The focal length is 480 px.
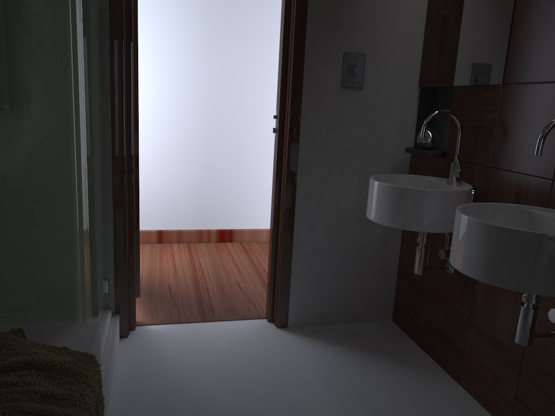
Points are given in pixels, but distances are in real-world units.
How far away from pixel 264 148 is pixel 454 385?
2.39 metres

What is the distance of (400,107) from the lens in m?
2.42

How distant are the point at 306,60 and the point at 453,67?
2.17ft

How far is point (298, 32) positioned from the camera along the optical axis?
222 cm

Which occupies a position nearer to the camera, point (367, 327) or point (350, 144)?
point (350, 144)

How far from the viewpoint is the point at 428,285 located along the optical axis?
2330mm

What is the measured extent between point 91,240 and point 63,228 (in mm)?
345

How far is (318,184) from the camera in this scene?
2408mm

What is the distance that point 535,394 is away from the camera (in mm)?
1669

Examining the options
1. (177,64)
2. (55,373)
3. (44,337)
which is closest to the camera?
(55,373)

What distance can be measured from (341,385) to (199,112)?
7.96 ft

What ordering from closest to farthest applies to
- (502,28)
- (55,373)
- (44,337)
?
(55,373), (44,337), (502,28)

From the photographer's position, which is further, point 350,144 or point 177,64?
point 177,64

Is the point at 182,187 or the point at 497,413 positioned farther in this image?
the point at 182,187

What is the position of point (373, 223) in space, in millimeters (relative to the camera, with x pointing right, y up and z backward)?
(506, -84, -2530)

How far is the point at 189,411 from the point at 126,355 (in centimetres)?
53

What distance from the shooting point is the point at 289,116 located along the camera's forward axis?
2.30 metres

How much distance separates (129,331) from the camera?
2.41 meters

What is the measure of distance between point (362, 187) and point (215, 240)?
1.81 meters

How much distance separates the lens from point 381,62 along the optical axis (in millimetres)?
2348

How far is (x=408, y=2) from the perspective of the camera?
91.1 inches

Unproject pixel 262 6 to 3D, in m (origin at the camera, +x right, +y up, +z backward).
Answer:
(-0.12, 1.54, -3.67)

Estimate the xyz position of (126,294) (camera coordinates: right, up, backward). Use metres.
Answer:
(-0.72, -0.42, -2.30)
